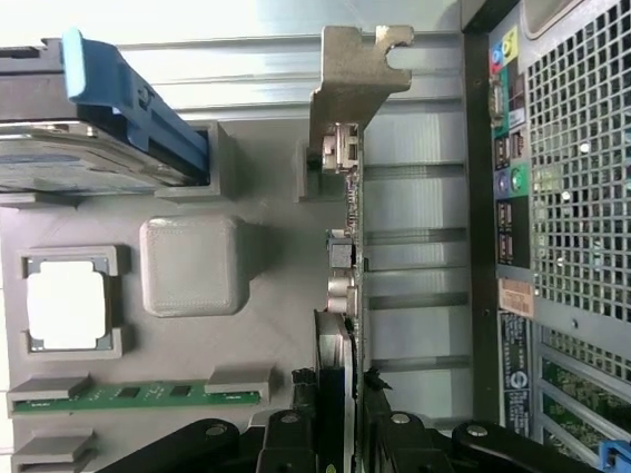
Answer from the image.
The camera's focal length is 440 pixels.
point-to-point distance the surface at (219, 371)–the gpu near (346, 257) (inches)	6.0
real distance the narrow green memory stick near (141, 396) to the surface at (65, 344) (inches)	2.1
depth of the gpu near (346, 257) (inches)	5.7
lens-to-surface at (451, 266) distance (inches)	10.7
straight-line distance the surface at (584, 469) to the surface at (451, 266) (inches)	7.6
the surface at (526, 311) depth (from camera) (inches)	8.7
distance from camera to the narrow green memory stick near (141, 396) (inches)	9.6
the surface at (584, 469) distance to camera (inches)	3.2
